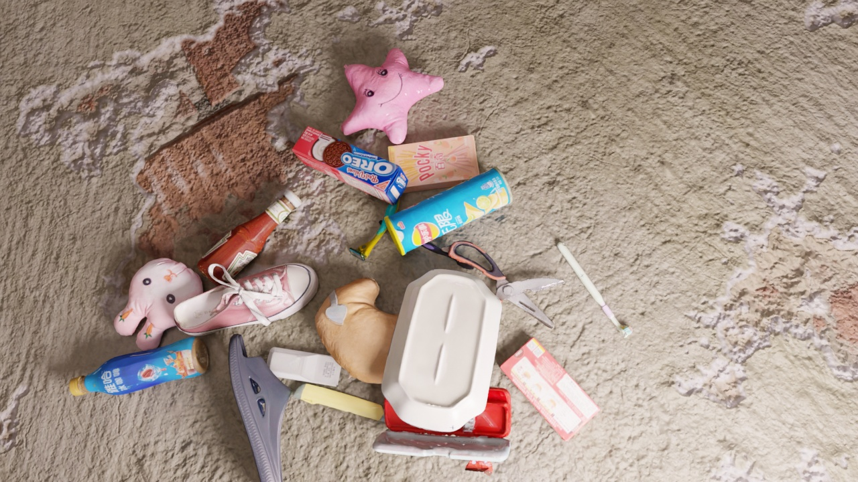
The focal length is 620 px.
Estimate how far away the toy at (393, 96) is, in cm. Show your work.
Edge pixels: (348, 83), (444, 83)
Actual span across the view ≈ 17.3 cm
Span in pixels = 444 − 348 = 96 px
Depth = focal length × actual span / span in pixels = 620 × 17.3 / 96 = 111.7 cm
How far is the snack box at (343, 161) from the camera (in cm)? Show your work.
Edge pixels: (298, 139), (405, 190)
Actual span across the view ≈ 20.7 cm
Span in pixels = √((405 − 298)² + (190 − 139)²) = 119 px
Depth = focal length × actual span / span in pixels = 620 × 20.7 / 119 = 107.8 cm
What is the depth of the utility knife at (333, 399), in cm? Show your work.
Edge pixels: (295, 390), (384, 413)
Actual span across the view ≈ 14.9 cm
Span in pixels = √((384 − 295)² + (413 − 390)²) = 92 px
Depth = focal length × actual span / span in pixels = 620 × 14.9 / 92 = 100.4 cm
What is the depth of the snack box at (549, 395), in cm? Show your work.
Edge pixels: (517, 350), (584, 425)
Actual span across the view ≈ 16.0 cm
Span in pixels = √((584 − 517)² + (425 − 350)²) = 101 px
Depth = focal length × actual span / span in pixels = 620 × 16.0 / 101 = 98.2 cm
